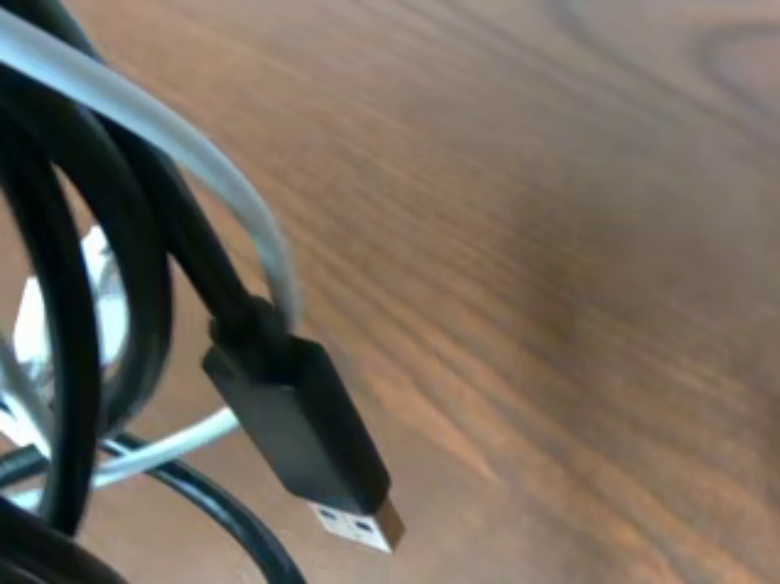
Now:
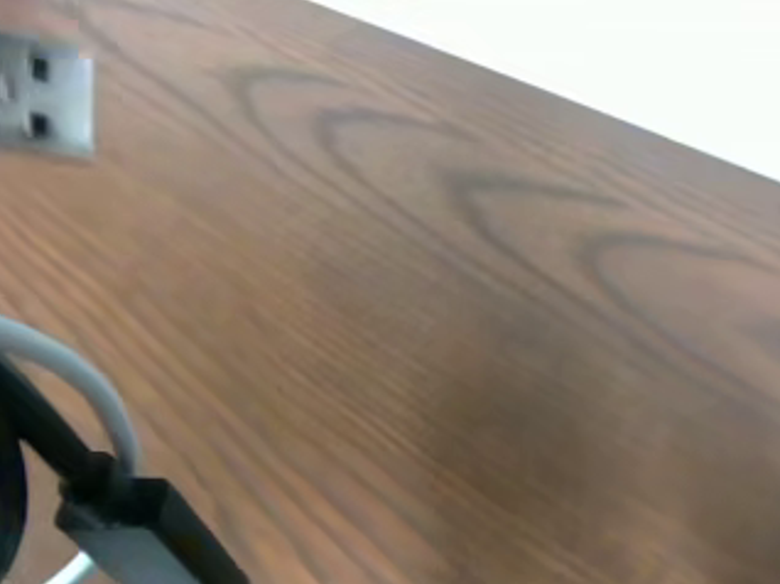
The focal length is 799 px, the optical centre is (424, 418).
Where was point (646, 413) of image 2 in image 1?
[777, 214]
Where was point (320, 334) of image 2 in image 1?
[418, 167]
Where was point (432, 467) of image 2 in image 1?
[547, 290]
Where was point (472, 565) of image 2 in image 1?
[596, 384]
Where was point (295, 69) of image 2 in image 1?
out of view
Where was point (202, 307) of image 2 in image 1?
[295, 152]
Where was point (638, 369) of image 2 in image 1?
[767, 168]
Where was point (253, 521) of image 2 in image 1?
[369, 358]
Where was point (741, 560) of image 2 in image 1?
out of view
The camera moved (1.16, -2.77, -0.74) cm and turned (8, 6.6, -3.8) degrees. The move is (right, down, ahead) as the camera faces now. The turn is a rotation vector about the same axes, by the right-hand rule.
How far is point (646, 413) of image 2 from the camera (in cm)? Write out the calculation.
Match in image 1: (777, 214)
Lens distortion: small
With the camera's turn undone = (777, 214) rotated by (-8, -6.6, 3.8) degrees = (673, 355)
Parallax in y = 355 - 413 = -58 px
Pixels from centre = 355 - 418 = -63 px
Depth = (focal length * move down - pixels from centre * move ahead) / parallax = (799 * (-2.77) - (-63) * (-0.74)) / (-58) = (-2213.23 - 46.62) / (-58) = -2259.85 / (-58) = 39.0 cm
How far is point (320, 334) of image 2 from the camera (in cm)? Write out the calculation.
Match in image 1: (418, 167)
Lens distortion: small
With the camera's turn undone = (418, 167) rotated by (-8, -6.6, 3.8) degrees = (340, 281)
Parallax in y = 281 - 334 = -53 px
Pixels from centre = 281 - 418 = -137 px
Depth = (focal length * move down - pixels from centre * move ahead) / parallax = (799 * (-2.77) - (-137) * (-0.74)) / (-53) = (-2213.23 - 101.38) / (-53) = -2314.61 / (-53) = 43.7 cm
